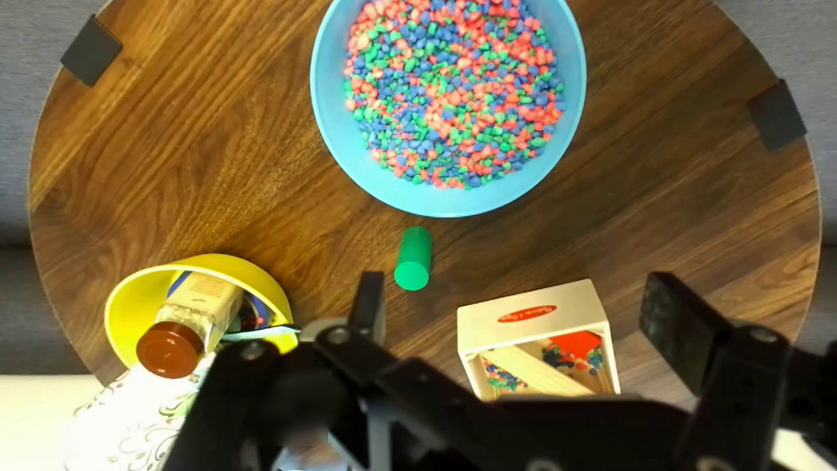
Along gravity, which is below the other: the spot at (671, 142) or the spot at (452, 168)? spot at (671, 142)
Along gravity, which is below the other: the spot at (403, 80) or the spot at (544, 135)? spot at (403, 80)
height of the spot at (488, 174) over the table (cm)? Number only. 4.6
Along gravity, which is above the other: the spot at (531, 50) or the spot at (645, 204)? spot at (531, 50)
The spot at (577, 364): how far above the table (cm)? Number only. 3.4
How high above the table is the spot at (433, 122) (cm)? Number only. 3.4
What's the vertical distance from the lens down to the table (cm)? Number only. 37.6
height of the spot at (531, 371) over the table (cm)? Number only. 4.9
